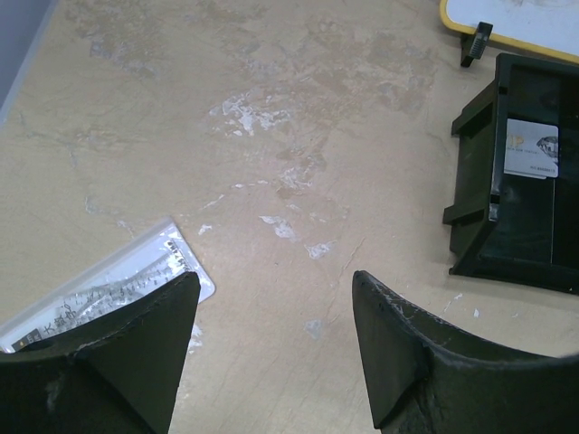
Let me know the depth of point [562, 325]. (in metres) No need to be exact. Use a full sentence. From where the picture was taken, point [562, 325] is about 0.32 m away.
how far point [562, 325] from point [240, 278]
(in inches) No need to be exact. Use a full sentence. The vector from point [562, 325] to point [240, 278] has a length of 12 in.
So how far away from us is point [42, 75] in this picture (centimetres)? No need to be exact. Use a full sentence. The depth of point [42, 75] is 35 cm.
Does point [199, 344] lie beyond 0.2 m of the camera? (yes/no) Yes
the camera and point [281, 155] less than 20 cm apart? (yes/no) No
